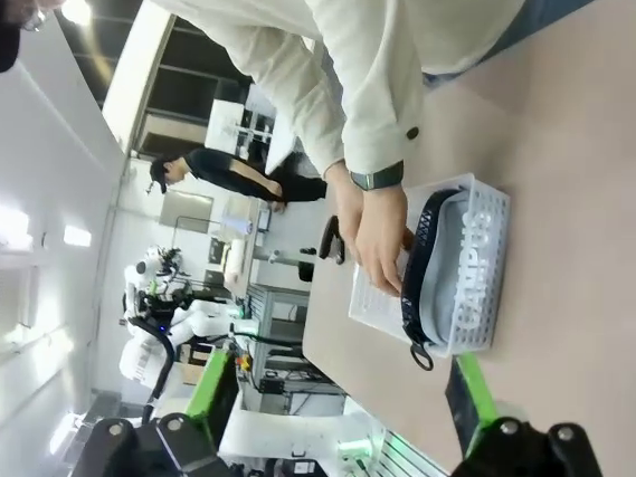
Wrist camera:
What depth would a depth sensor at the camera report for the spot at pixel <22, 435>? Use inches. 127.1 inches
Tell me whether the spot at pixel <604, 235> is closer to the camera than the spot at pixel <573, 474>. No
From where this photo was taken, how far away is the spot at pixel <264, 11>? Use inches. 21.9 inches
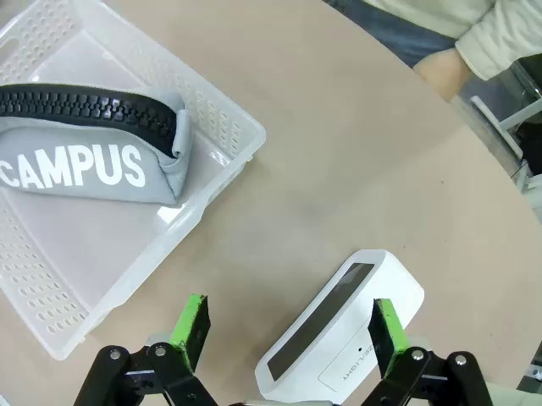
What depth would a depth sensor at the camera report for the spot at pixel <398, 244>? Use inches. 10.0 inches
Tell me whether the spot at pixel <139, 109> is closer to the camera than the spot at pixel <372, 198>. Yes
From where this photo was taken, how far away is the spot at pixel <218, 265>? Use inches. 10.0 inches
